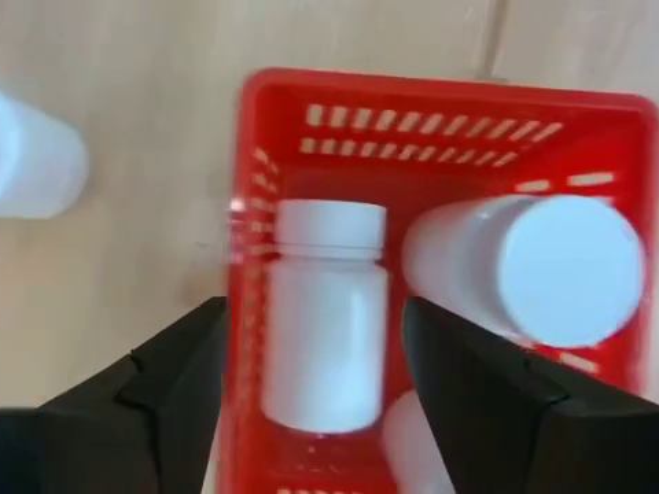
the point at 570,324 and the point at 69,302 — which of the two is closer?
the point at 570,324

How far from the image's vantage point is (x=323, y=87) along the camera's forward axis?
11.1 centimetres

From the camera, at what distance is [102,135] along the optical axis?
164mm

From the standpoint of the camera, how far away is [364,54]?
6.90 inches

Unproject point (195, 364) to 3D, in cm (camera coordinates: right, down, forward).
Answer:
(-2.2, 2.0, 7.3)

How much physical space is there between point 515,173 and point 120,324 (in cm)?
16.0

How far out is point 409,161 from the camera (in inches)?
6.50

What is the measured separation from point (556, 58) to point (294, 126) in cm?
11.9

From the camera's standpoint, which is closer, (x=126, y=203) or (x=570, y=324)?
(x=570, y=324)

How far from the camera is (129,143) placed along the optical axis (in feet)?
0.542

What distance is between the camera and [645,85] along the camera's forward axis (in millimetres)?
190

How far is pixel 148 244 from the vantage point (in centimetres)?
16.7

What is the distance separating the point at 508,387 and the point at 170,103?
0.496 ft

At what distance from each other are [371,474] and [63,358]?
0.128 m

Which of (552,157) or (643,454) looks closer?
(643,454)

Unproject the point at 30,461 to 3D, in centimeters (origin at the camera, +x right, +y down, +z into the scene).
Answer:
(-2.3, 1.6, 3.2)

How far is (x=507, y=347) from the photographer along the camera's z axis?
0.269 ft
